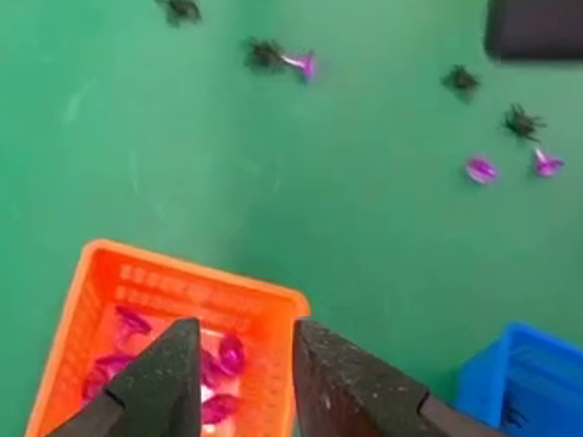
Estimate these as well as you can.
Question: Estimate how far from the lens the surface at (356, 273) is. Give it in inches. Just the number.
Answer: 14.4

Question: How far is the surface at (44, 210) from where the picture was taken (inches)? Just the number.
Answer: 12.3

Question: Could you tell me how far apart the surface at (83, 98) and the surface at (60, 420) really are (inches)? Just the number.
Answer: 7.9

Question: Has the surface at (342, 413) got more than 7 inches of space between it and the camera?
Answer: Nope.

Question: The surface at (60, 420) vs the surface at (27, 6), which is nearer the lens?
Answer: surface at (60, 420)

